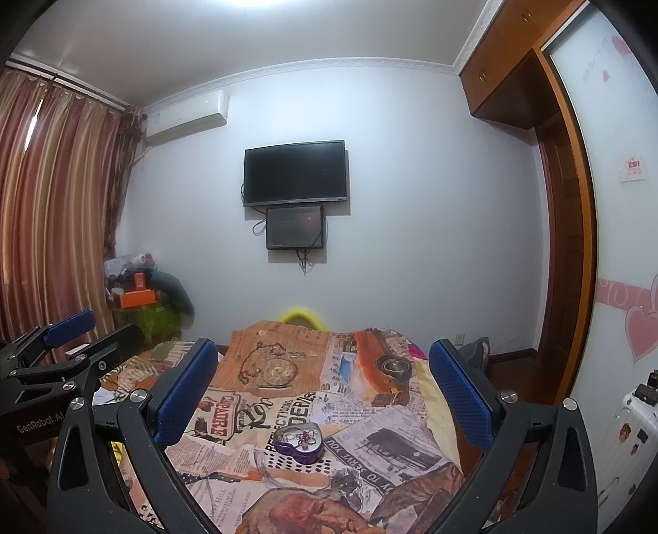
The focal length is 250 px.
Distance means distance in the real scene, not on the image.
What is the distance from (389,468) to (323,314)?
57.20 inches

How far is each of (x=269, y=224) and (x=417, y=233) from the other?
3.346 feet

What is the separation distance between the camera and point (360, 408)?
557 millimetres

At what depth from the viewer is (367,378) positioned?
84.1 centimetres

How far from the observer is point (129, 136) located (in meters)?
1.657

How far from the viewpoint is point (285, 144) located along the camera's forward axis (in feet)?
5.321

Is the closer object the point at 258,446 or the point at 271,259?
the point at 258,446

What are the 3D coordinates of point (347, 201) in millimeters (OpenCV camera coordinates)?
(181, -482, 1684)

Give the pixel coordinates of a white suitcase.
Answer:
[629, 436]

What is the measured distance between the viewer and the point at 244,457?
365 millimetres

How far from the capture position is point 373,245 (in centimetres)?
169.6

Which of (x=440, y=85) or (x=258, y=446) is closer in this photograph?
(x=258, y=446)

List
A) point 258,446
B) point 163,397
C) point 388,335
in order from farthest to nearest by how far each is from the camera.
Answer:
point 388,335
point 258,446
point 163,397

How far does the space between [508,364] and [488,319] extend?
48.1cm

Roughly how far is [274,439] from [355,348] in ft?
2.210

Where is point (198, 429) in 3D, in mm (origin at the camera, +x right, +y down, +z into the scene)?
(-275, 356, 443)

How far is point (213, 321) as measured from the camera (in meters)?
1.887

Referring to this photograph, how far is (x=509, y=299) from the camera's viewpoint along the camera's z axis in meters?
1.612
